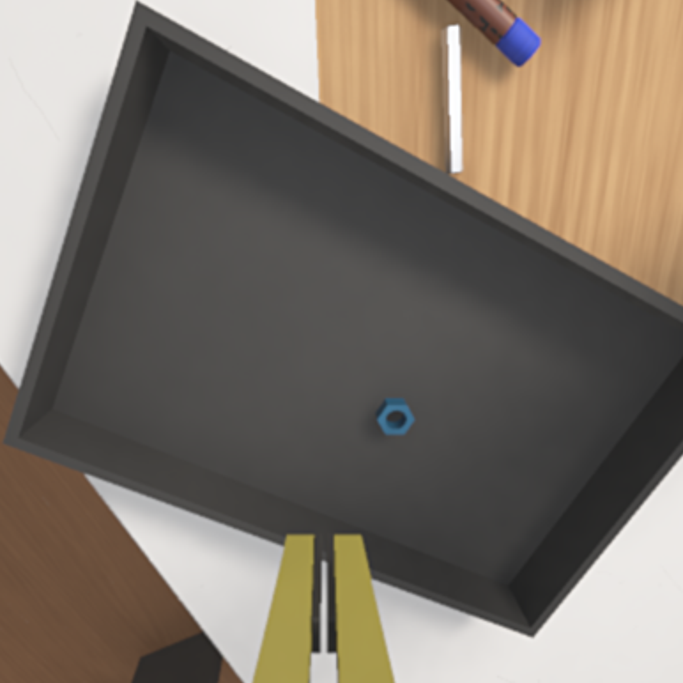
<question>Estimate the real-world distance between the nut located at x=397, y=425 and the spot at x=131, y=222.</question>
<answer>Approximately 15.5 centimetres</answer>
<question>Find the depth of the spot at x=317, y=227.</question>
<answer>Approximately 22.4 centimetres</answer>
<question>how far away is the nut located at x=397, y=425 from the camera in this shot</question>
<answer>Approximately 24.9 centimetres</answer>
